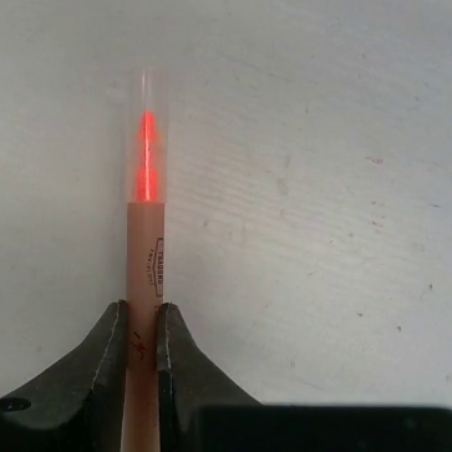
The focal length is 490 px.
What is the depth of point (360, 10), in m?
0.165
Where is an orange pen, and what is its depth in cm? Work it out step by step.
Pixel: (147, 133)
Edge pixels: (127, 264), (164, 265)
Size in pixels = √((164 − 127)² + (265 − 264)²) = 37 px
Physical size ≈ 1.0 cm
Depth = focal length × physical size ÷ size in pixels = 490 × 1.0 ÷ 37 = 13.2 cm
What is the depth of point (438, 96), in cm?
16.4
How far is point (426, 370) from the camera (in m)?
0.164
